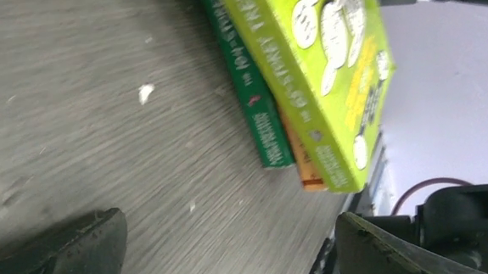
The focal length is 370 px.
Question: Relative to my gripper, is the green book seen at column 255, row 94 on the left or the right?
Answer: right

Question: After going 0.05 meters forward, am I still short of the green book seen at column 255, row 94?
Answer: yes

